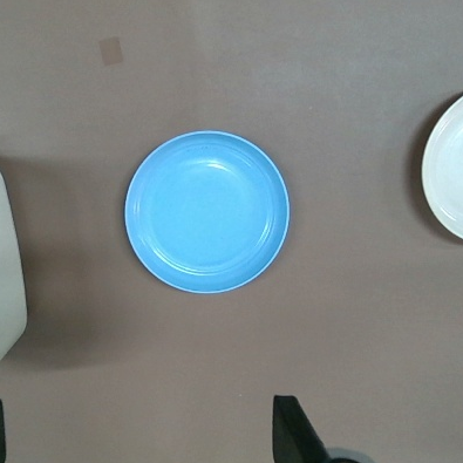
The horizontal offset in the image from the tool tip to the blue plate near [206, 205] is 55mm to the right.
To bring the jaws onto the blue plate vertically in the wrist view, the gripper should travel 63mm up.
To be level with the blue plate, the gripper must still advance 405mm.
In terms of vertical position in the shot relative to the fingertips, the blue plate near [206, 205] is further up.
